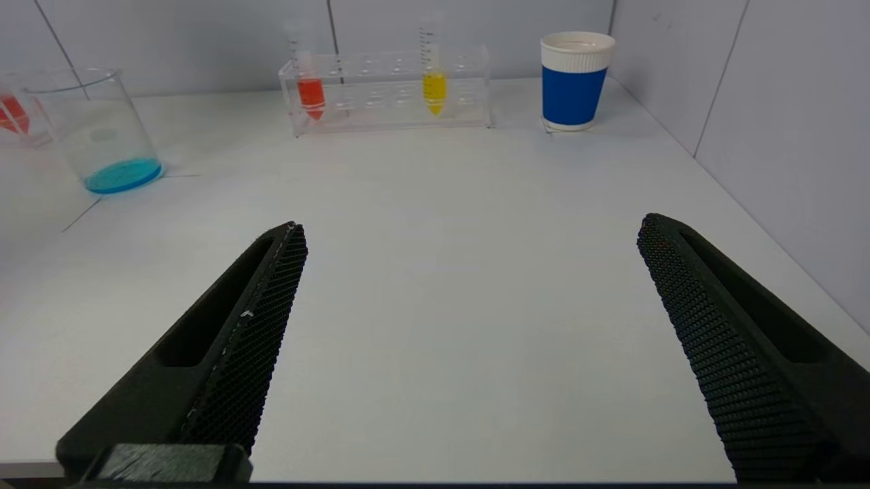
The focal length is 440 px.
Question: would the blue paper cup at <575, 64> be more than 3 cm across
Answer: Yes

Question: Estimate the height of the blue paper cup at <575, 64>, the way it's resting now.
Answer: About 9.0 cm

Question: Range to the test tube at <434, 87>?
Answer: About 50.2 cm

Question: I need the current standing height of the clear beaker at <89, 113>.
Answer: About 10.3 cm

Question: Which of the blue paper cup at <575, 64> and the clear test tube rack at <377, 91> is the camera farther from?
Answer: The clear test tube rack

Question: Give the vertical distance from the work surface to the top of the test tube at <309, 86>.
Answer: About 8.5 cm

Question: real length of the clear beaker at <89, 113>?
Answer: About 13.8 cm

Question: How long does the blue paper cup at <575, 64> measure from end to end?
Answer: About 10.8 cm

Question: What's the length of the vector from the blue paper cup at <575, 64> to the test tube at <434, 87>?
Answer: About 15.4 cm

